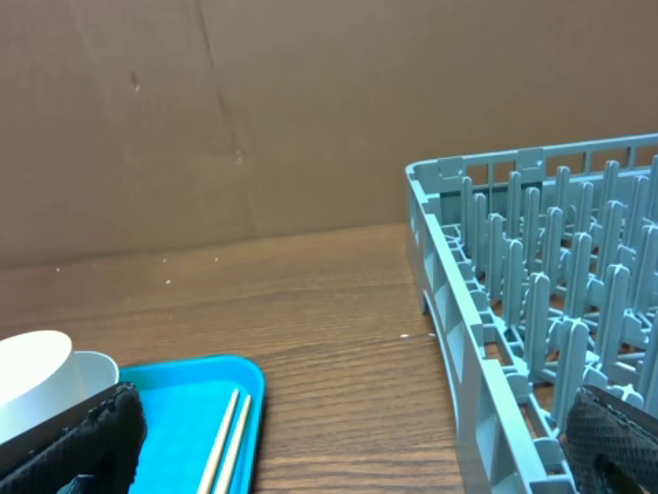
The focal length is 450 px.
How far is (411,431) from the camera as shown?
30.6cm

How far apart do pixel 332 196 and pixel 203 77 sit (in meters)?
0.218

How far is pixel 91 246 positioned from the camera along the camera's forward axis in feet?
2.148

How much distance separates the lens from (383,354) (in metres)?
0.384

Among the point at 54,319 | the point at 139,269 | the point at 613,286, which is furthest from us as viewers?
the point at 139,269

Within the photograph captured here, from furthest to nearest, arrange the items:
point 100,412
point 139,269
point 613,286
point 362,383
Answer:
point 139,269 > point 362,383 > point 613,286 > point 100,412

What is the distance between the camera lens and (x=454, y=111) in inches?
21.87

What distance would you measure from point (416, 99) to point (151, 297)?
15.84 inches

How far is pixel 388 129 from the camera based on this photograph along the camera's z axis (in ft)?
1.863

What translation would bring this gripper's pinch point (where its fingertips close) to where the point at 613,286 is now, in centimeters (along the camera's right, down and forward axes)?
(17.2, -1.0, 17.0)

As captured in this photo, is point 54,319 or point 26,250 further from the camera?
point 26,250

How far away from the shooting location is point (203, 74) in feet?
1.791

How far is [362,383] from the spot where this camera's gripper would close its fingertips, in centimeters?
27.4

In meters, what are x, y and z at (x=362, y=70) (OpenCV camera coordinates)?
(0.042, -0.214, 0.538)

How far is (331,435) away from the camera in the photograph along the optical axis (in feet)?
1.036

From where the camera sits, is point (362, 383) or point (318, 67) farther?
point (318, 67)

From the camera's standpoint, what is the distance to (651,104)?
1.780 feet

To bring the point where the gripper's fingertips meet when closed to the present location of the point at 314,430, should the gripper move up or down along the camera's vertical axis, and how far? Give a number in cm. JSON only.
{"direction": "down", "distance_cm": 9.8}

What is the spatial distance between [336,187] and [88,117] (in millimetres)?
325

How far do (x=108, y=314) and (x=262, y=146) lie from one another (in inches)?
10.70

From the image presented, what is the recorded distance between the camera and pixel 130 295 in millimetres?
552

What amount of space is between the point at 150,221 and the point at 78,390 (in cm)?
37.1

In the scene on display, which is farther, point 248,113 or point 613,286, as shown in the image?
point 248,113

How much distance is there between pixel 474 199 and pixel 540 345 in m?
0.158

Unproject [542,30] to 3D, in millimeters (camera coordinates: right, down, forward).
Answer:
(254, -257, 511)

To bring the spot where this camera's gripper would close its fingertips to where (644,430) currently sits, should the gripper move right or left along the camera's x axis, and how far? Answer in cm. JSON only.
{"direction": "right", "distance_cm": 4.6}

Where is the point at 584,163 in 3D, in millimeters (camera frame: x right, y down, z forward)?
(276, -89, 462)
